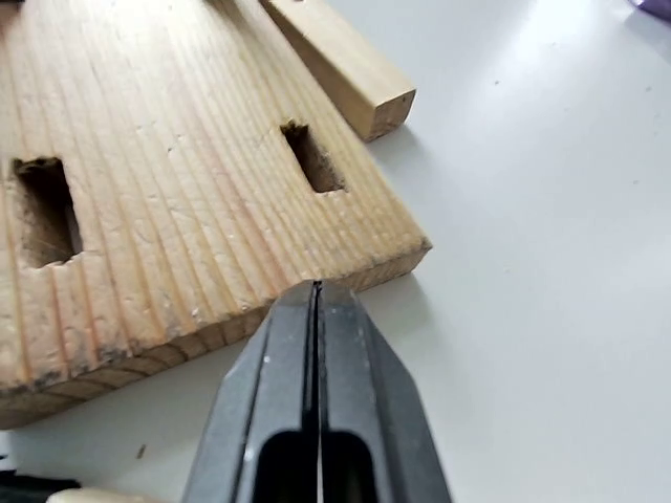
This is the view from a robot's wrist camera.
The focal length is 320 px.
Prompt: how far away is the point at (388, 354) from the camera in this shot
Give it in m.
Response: 0.065 meters

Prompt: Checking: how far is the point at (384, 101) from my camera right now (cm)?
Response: 15.6 centimeters

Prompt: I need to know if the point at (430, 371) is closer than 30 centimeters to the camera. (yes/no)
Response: yes

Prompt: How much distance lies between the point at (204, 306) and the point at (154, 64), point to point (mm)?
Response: 114 millimeters

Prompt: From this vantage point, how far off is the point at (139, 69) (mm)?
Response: 134 millimeters

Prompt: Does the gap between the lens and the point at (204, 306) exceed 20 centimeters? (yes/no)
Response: no

